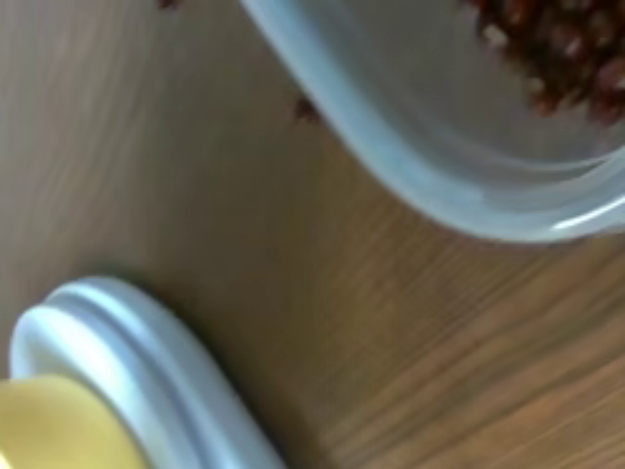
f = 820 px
(1) How far does the tub seen at x=432, y=149 sit from pixel x=209, y=196?
Solution: 19.1 cm.
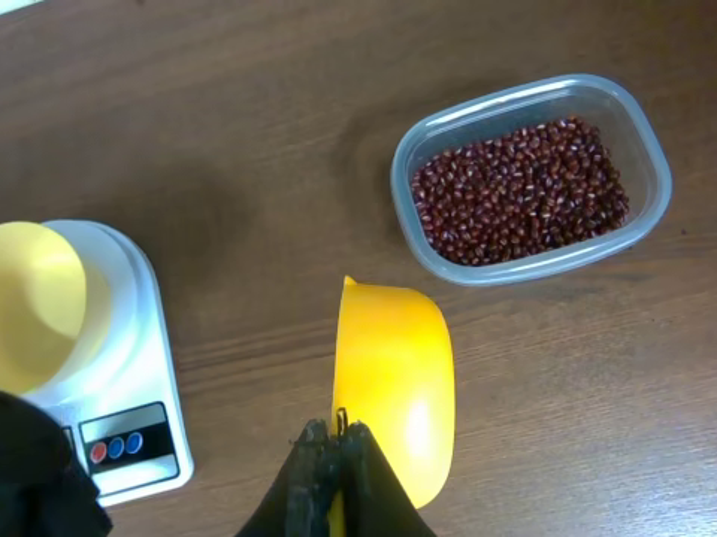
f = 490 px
(2) How far does the tiny dark red-brown beans seen at x=526, y=185 sit from the small white rectangular digital scale seen at x=154, y=375?
Solution: 29.8 cm.
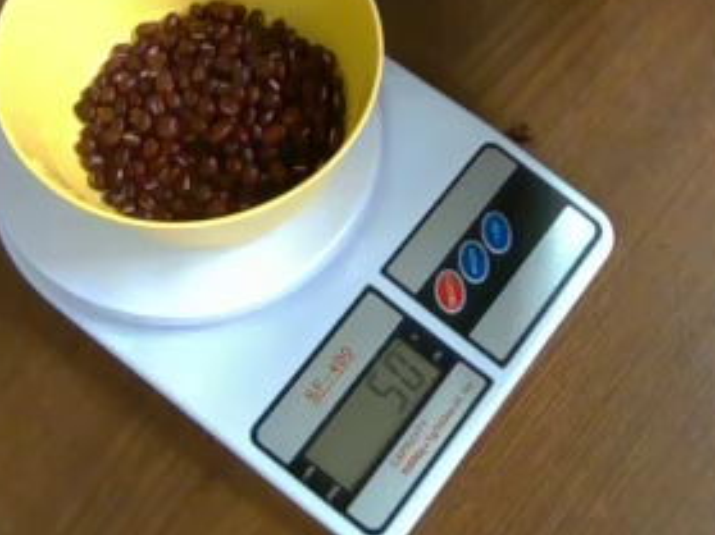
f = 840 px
(3) How far does pixel x=411, y=298 sit from pixel x=129, y=318?
Solution: 9.7 cm.
